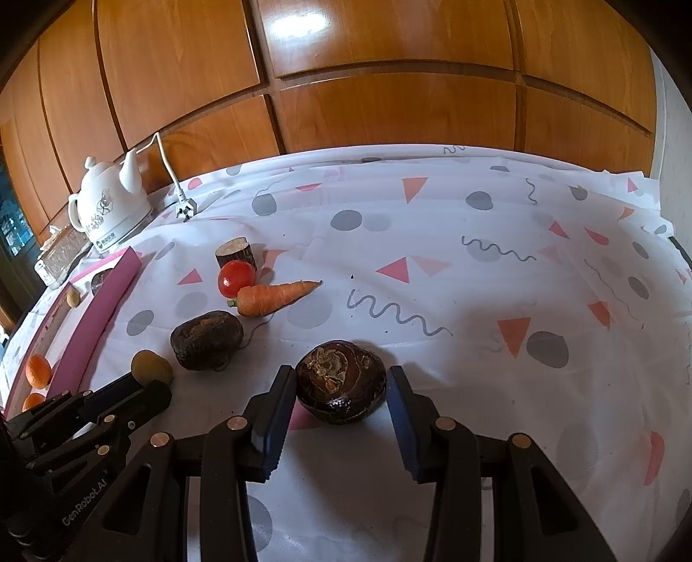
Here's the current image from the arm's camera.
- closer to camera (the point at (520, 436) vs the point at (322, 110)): point at (520, 436)
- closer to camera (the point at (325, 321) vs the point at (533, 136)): point at (325, 321)
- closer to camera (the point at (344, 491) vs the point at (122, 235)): point at (344, 491)
